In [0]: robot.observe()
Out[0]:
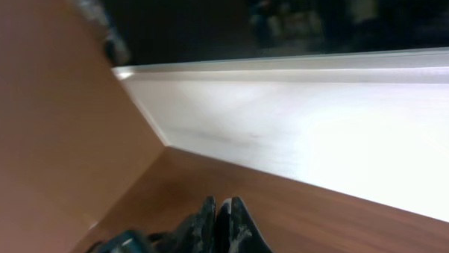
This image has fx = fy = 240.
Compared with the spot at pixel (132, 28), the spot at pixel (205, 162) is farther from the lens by 0.123 meters.
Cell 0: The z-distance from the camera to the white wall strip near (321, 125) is 0.540 meters.
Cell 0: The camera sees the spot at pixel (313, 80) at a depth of 0.472 meters.
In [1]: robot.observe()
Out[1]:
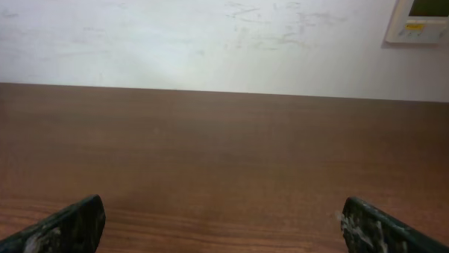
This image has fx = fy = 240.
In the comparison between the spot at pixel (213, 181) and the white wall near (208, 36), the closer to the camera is the spot at pixel (213, 181).
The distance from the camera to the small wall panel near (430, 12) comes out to 0.508 meters.
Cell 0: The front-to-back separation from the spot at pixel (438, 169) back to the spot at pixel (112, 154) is 0.447 meters.
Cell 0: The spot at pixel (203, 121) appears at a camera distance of 0.809 meters.
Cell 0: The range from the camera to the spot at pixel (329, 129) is 0.536 meters.
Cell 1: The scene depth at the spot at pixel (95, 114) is 0.510 meters.
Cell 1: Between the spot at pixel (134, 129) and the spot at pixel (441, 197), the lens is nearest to the spot at pixel (441, 197).
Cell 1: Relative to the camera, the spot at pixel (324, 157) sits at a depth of 0.403 meters.
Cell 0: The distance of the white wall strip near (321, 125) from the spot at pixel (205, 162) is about 0.516 meters.
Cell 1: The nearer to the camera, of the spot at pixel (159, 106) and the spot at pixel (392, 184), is the spot at pixel (392, 184).
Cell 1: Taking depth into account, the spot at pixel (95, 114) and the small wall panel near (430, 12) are 0.739 meters apart.
